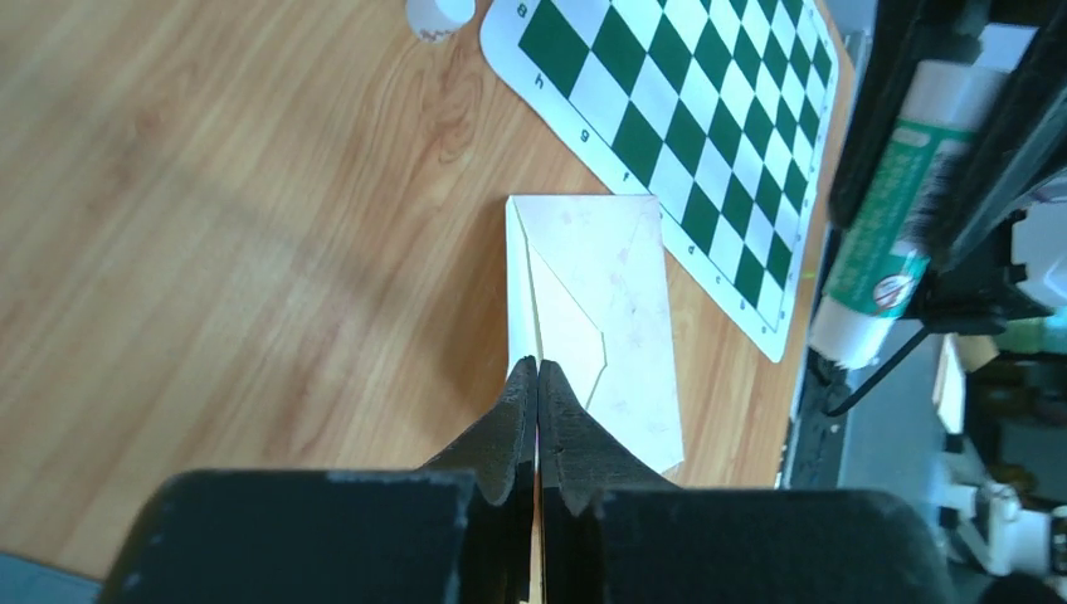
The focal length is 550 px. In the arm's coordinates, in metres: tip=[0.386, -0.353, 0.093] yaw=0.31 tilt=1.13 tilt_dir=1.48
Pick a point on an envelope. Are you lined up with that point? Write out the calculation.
Envelope: at (586, 273)
Where the gripper would land if lowered straight down: (405, 366)
Error right in the picture ≈ 0.100 m
Error up in the picture ≈ 0.048 m
Picture right, in the arm's axes = (cos(yaw), sin(yaw)) = (cos(0.31), sin(0.31)) = (0.952, 0.305)
Picture up, in the arm's axes = (-sin(yaw), cos(yaw)) = (-0.305, 0.952)
Move = error right · picture right + error up · picture up = 0.100 · (0.952, 0.305) + 0.048 · (-0.305, 0.952) = (0.081, 0.076) m
Goal = tip + move = (0.386, -0.353) + (0.081, 0.076) = (0.467, -0.277) m
Distance to move = √(0.081² + 0.076²) = 0.111 m
Lined up (within 0.02 m)? 0.111 ≥ 0.02, so no
